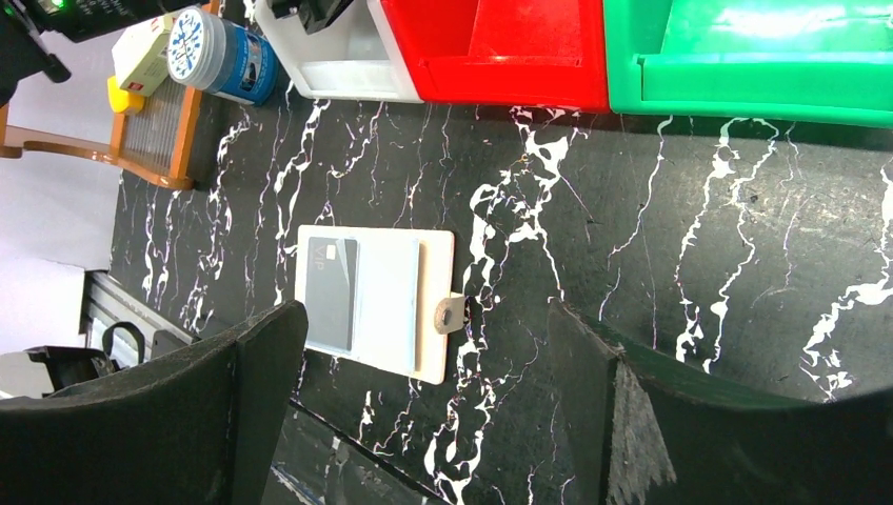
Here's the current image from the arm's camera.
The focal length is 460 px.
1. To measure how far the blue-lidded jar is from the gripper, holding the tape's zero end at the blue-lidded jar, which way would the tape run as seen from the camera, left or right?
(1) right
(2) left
1
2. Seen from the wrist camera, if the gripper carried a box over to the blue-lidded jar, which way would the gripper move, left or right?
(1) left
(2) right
1
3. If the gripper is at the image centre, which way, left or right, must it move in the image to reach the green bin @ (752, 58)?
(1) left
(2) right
2
